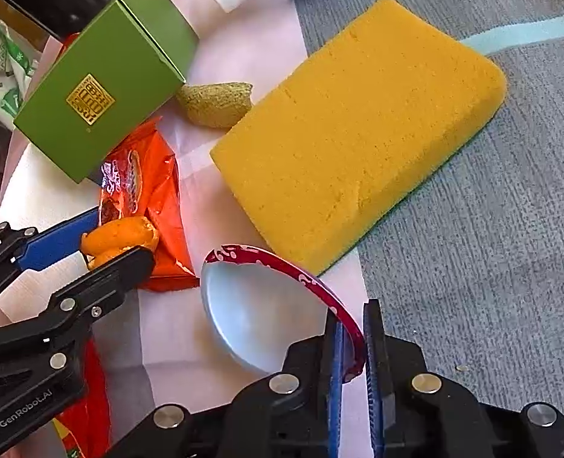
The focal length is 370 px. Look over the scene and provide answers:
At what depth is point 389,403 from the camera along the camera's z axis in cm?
7.1

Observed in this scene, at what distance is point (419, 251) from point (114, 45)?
17.2cm

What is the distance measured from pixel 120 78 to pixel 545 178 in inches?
8.00

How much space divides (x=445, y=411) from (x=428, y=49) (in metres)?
0.13

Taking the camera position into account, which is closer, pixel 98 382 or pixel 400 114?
pixel 400 114

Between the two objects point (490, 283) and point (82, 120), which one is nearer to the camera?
point (490, 283)

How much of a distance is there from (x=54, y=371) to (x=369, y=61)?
167mm

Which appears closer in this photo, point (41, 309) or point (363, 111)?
point (363, 111)

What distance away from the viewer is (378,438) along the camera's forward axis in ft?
0.21

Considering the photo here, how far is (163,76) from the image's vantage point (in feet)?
0.56

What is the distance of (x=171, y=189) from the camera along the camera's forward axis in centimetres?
19.5

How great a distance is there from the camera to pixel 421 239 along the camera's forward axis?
0.14m

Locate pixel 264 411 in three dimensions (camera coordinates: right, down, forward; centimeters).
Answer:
(-0.5, 3.8, 7.1)

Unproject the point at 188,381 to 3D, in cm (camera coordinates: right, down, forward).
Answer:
(-5.1, 7.8, 17.9)

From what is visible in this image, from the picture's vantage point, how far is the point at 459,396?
6.7 centimetres

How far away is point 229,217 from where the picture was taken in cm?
18.9

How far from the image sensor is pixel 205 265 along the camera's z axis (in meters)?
0.14
